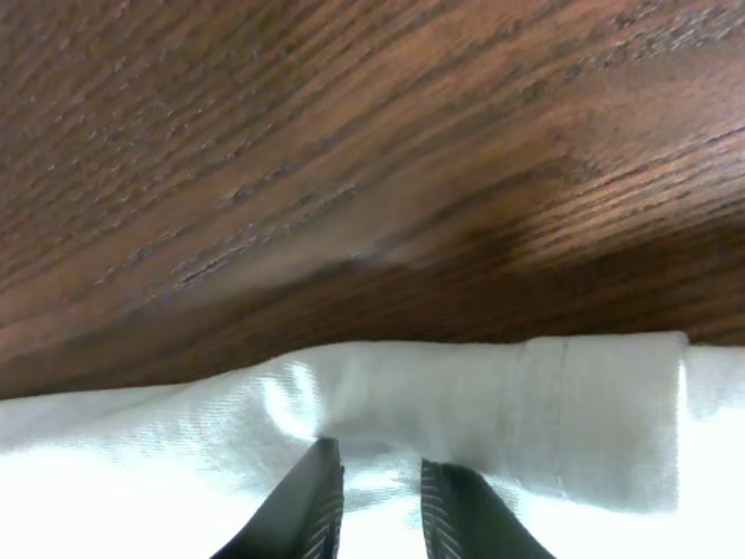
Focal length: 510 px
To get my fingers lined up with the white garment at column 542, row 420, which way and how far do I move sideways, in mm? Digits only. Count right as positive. 24
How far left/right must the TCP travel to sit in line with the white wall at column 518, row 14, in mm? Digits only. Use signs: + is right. no white wall in view
